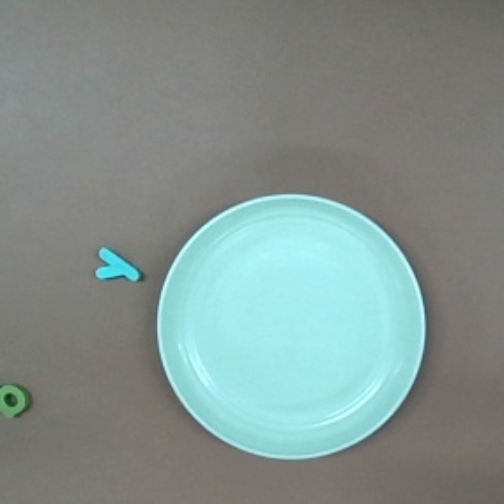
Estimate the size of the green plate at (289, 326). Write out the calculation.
Real span ~ 20.1 cm
Edges: (156, 327), (427, 327)
Span in pixels = 427 - 156 = 271 px
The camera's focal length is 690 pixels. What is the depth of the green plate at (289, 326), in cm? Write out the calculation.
Depth = focal length * real span / span in pixels = 690 * 20.1 / 271 = 51.2 cm
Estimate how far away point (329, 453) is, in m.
0.55
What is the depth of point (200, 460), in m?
0.56
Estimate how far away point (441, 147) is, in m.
0.51
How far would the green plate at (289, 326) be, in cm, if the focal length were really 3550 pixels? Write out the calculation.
Depth = focal length * real span / span in pixels = 3550 * 20.1 / 271 = 263.3 cm
